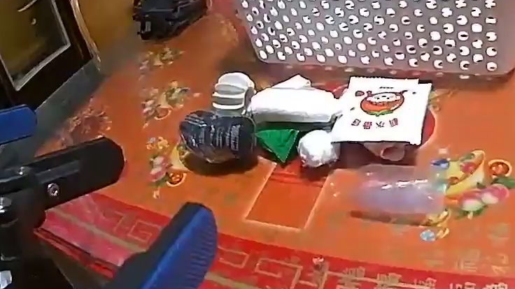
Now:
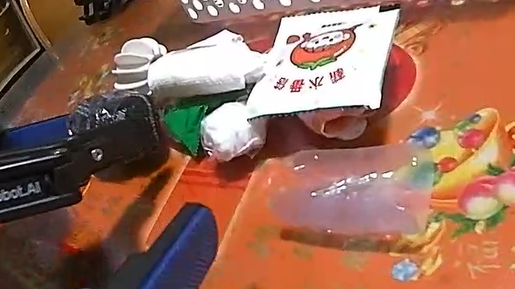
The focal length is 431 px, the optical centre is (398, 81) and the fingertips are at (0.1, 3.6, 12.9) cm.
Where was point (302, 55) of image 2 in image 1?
[368, 105]
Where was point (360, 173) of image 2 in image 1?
[402, 181]
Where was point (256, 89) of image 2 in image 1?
[337, 124]
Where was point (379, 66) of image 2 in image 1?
[420, 120]
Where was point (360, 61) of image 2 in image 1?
[408, 115]
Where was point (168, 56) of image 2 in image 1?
[266, 92]
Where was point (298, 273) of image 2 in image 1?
[363, 235]
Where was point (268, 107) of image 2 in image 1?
[347, 137]
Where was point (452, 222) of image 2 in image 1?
[454, 212]
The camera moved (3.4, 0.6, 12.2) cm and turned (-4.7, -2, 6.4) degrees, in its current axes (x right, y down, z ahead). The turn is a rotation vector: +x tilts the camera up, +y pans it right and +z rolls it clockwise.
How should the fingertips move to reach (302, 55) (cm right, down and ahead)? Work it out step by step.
Match in image 1: (368, 105)
Lens distortion: small
Corrected for the turn = (368, 105) rotated by (4.7, 2, -6.4) degrees = (384, 72)
Shift in x = 384 - 302 = 82 px
Pixels from centre = 384 - 398 = -14 px
Depth = (focal length · move right - pixels from centre · move ahead) / shift = (431 · 3.4 - (-14) · 12.2) / 82 = (1465.4 - (-170.8)) / 82 = 1636.2 / 82 = 20.0 cm
Right of the camera = (x - centre x) · depth / focal length = (302 - 398) · 20.0 / 431 = -4.5 cm
Down from the camera = (y - centre y) · depth / focal length = (55 - 81) · 20.0 / 431 = -1.2 cm
From the fingertips = (right, down, depth) - fingertips = (-4.5, -1.2, 20.0) - (0.1, 3.6, 12.9) = (-4.6, -4.8, 7.1) cm
Between the fingers? no
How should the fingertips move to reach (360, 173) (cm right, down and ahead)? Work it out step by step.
Match in image 1: (402, 181)
Lens distortion: small
Corrected for the turn = (402, 181) rotated by (4.7, 2, -6.4) degrees = (426, 143)
Shift in x = 426 - 360 = 66 px
Pixels from centre = 426 - 398 = 28 px
Depth = (focal length · move right - pixels from centre · move ahead) / shift = (431 · 3.4 - 28 · 12.2) / 66 = (1465.4 - 341.6) / 66 = 1123.8 / 66 = 17.0 cm
Right of the camera = (x - centre x) · depth / focal length = (360 - 398) · 17.0 / 431 = -1.5 cm
Down from the camera = (y - centre y) · depth / focal length = (173 - 81) · 17.0 / 431 = 3.6 cm
From the fingertips = (right, down, depth) - fingertips = (-1.5, 3.6, 17.0) - (0.1, 3.6, 12.9) = (-1.6, 0.0, 4.1) cm
Between the fingers? no
